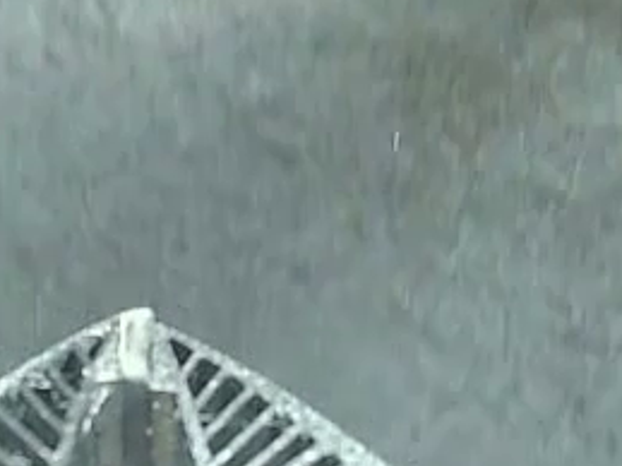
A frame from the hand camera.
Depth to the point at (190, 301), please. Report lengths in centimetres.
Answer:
The depth is 17.6 cm.
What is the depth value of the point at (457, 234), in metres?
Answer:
That's 0.182 m.
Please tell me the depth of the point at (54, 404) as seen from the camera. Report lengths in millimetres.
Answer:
Roughly 116 mm from the viewpoint.
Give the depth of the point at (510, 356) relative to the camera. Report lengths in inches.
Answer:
It's about 6.8 in away.
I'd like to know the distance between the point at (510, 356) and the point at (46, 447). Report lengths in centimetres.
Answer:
Somewhere around 8.6 cm.
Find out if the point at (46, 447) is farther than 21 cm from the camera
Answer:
nope
